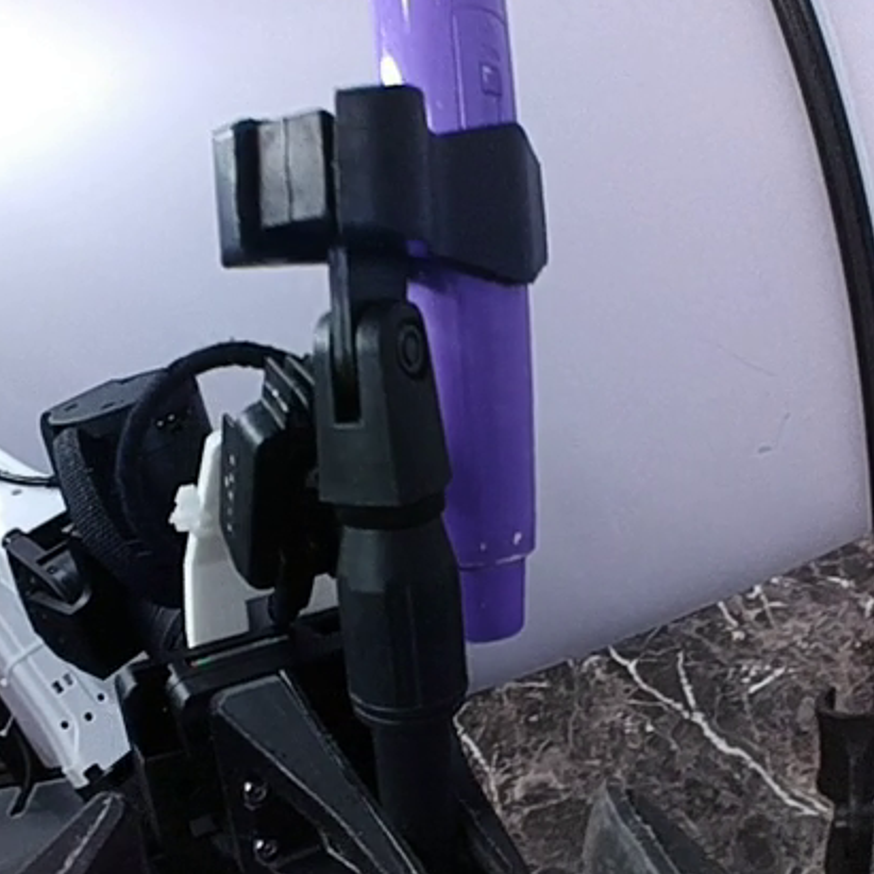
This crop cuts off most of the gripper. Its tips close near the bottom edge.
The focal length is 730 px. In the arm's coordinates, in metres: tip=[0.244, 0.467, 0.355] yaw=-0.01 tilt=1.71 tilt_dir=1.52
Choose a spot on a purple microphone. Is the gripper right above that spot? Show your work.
Purple microphone: pixel (439, 3)
Spot straight below the gripper: below the image
Offset right in the image ≈ 0.050 m
Offset up in the image ≈ 0.066 m
Image right, in the arm's axes = (cos(yaw), sin(yaw)) = (cos(-0.01), sin(-0.01)) = (1.000, -0.010)
Image up, in the arm's axes = (-sin(yaw), cos(yaw)) = (0.010, 1.000)
Move = offset right × image right + offset up × image up = 0.050 × (1.000, -0.010) + 0.066 × (0.010, 1.000) = (0.051, 0.066) m
New position = tip + move = (0.244, 0.467) + (0.051, 0.066) = (0.295, 0.533) m
Length of the move = √(0.051² + 0.066²) = 0.083 m
Lined up (within 0.02 m)? 0.083 ≥ 0.02, so no
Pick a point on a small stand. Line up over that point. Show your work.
Small stand: pixel (868, 760)
Spot straight below the gripper: below the image
Offset right in the image ≈ 0.168 m
Offset up in the image ≈ 0.116 m
Image right, in the arm's axes = (cos(yaw), sin(yaw)) = (cos(-0.01), sin(-0.01)) = (1.000, -0.010)
Image up, in the arm's axes = (-sin(yaw), cos(yaw)) = (0.010, 1.000)
Move = offset right × image right + offset up × image up = 0.168 × (1.000, -0.010) + 0.116 × (0.010, 1.000) = (0.169, 0.114) m
New position = tip + move = (0.244, 0.467) + (0.169, 0.114) = (0.413, 0.581) m
Length of the move = √(0.169² + 0.114²) = 0.204 m
Lined up already (within 0.02 m)? 0.204 ≥ 0.02, so no
